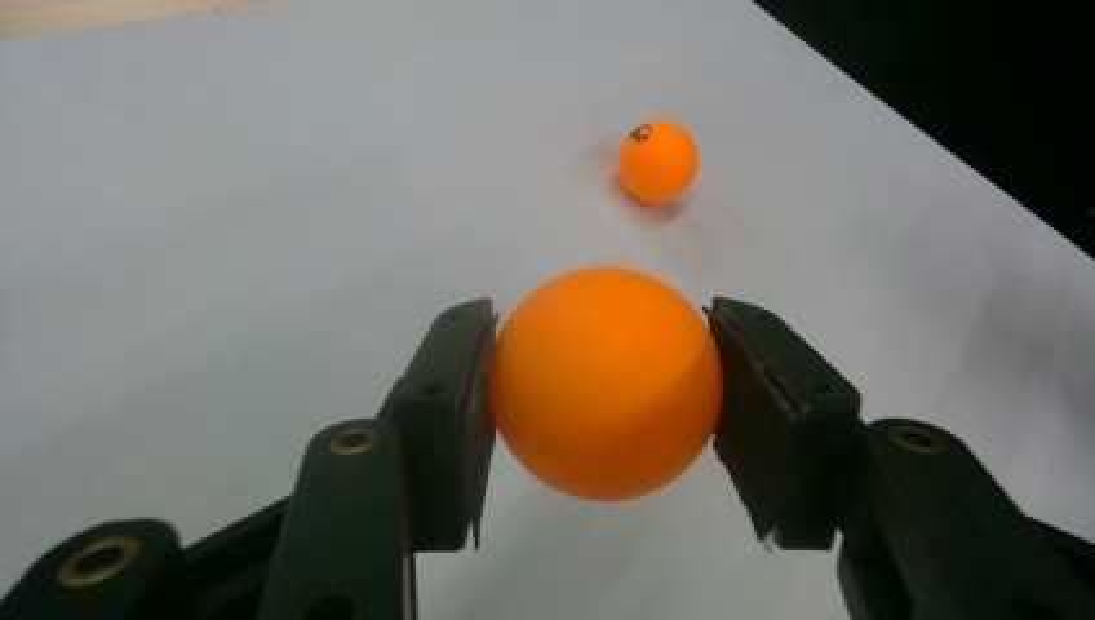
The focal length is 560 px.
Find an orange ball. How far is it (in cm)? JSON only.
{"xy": [605, 368], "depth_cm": 7.5}
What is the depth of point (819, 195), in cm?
34.9
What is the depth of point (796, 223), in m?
0.33
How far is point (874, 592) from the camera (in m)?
0.06
